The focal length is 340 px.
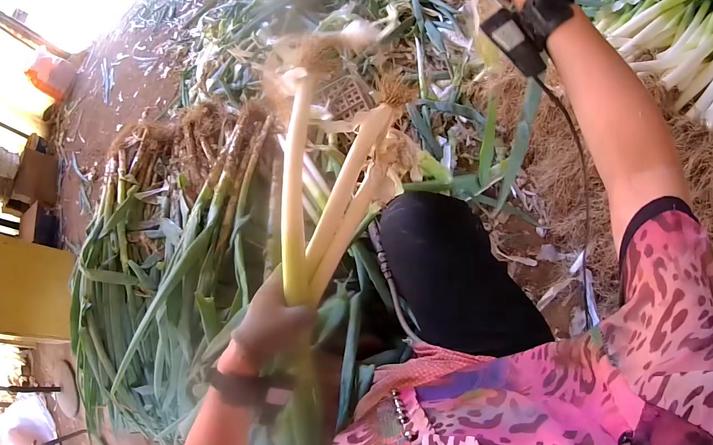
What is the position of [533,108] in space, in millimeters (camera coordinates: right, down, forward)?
(339, -208, 556)

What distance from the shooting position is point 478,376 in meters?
0.354

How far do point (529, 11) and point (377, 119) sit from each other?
24.7cm

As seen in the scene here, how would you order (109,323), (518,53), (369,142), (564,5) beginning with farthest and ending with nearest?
(109,323), (369,142), (518,53), (564,5)

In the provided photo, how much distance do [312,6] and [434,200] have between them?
1.198m

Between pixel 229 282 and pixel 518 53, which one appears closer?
pixel 518 53

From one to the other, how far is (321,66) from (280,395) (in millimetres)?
1084

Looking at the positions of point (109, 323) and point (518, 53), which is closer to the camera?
point (518, 53)

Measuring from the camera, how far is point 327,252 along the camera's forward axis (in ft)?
1.447

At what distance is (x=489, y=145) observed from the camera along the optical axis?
23.00 inches

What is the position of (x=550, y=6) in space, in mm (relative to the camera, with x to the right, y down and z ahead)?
(180, -185, 220)

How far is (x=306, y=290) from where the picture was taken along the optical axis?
417 mm

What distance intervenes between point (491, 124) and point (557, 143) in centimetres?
38.2

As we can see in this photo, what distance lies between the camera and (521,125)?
58.9cm

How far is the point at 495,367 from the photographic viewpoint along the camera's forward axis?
0.337 meters

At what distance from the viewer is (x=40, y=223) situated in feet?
5.812

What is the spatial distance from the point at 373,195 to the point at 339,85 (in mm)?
546

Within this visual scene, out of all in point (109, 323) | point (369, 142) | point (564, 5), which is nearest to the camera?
point (564, 5)

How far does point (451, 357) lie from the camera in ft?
1.523

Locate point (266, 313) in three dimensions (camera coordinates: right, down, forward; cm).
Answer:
(-9.8, 10.2, 36.3)

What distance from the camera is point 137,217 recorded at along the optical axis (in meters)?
0.881

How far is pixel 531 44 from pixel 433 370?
0.418 m
